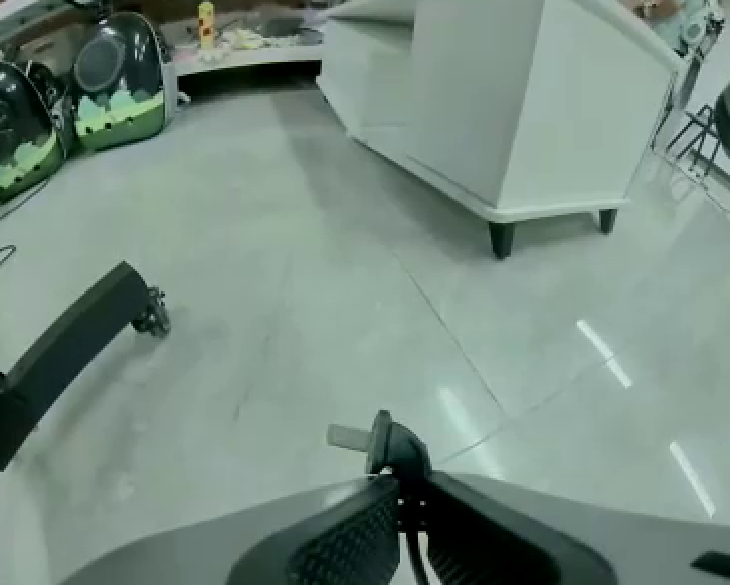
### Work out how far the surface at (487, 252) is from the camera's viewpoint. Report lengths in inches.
19.9 in

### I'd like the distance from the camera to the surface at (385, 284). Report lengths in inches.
17.3 in

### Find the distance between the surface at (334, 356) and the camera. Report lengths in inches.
14.1 in

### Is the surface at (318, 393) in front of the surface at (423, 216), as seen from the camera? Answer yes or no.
yes

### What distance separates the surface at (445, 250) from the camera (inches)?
19.7 in

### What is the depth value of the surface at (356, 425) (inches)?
11.8 in

